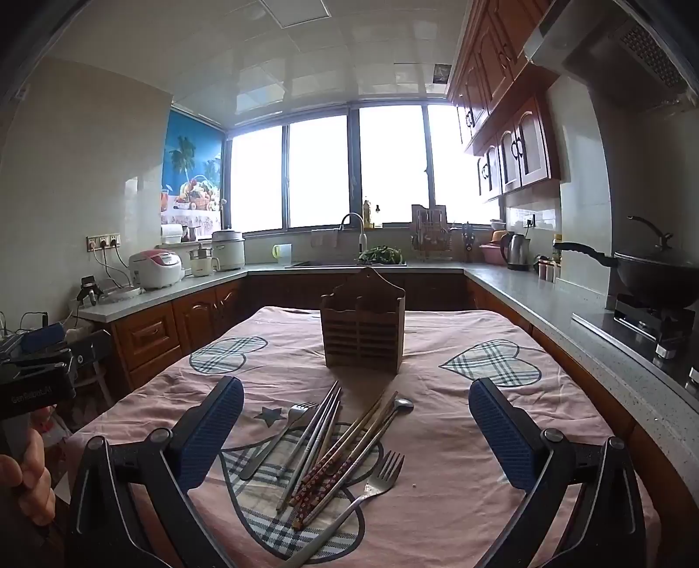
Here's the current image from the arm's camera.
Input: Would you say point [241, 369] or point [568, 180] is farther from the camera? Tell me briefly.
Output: point [568, 180]
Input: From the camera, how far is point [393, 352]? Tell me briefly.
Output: That's 464 millimetres.
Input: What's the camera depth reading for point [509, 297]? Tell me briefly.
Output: The depth is 775 millimetres.
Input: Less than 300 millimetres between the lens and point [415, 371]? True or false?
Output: False.
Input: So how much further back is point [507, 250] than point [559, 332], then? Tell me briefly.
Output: The gap is 1021 millimetres.
